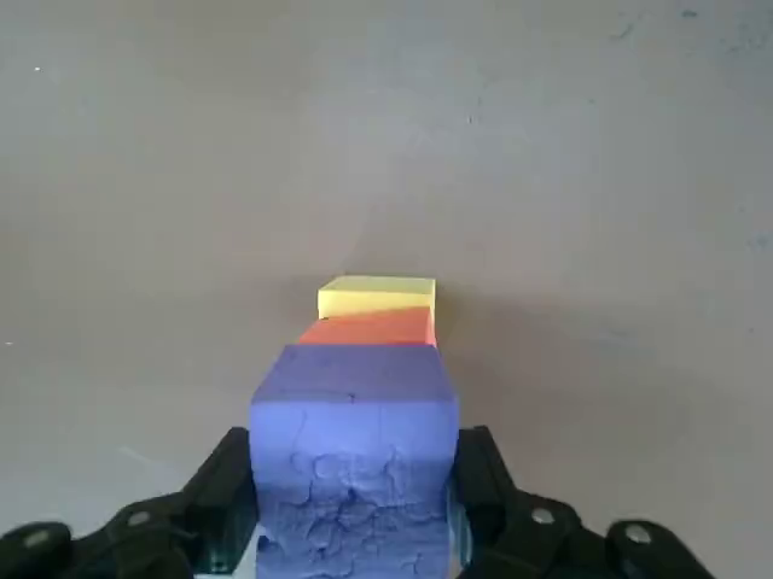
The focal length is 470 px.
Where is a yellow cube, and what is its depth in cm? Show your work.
Pixel: (350, 294)
Edges: (318, 296), (434, 296)
Size in pixels = 434 − 318 = 116 px
True size ≈ 6.3 cm
Depth = focal length × true size / size in pixels = 470 × 6.3 / 116 = 25.5 cm
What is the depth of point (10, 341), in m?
0.343
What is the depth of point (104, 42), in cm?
29.5
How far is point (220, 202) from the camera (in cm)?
30.5
